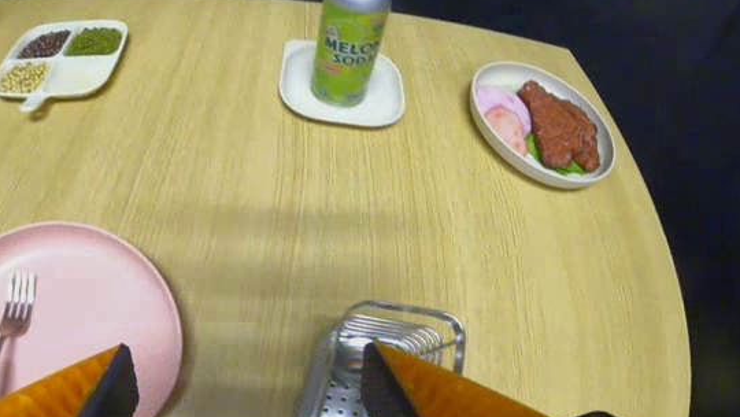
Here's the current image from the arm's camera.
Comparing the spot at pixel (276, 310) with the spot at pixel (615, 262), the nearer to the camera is the spot at pixel (276, 310).
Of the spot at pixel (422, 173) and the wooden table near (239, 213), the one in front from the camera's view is the wooden table near (239, 213).
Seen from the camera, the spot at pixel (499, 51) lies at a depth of 24.0 inches.
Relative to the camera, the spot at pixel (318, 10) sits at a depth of 23.0 inches.
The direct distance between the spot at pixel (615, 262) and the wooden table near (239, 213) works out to 15.6 inches.
